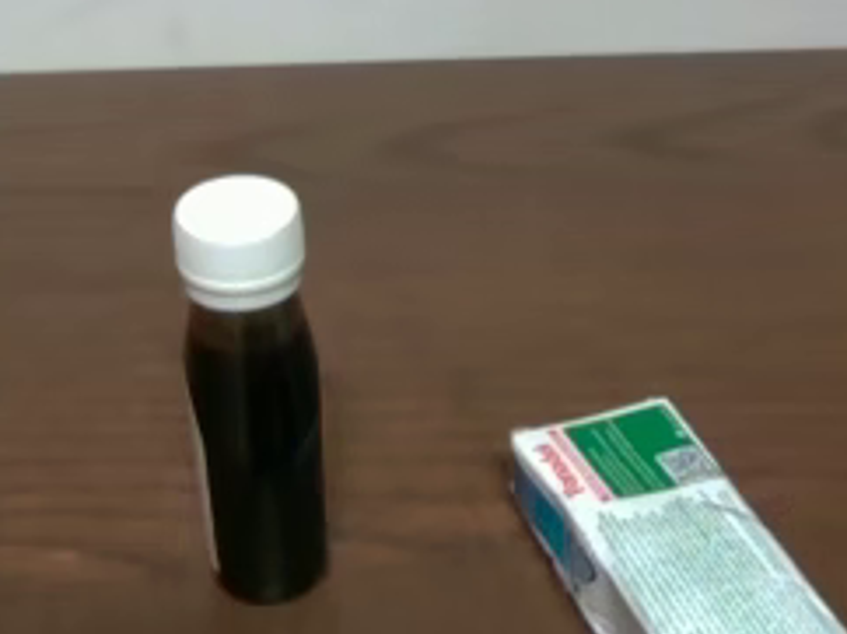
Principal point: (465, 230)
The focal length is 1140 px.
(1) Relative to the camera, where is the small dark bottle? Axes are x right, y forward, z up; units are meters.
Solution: (-0.052, 0.258, 0.002)
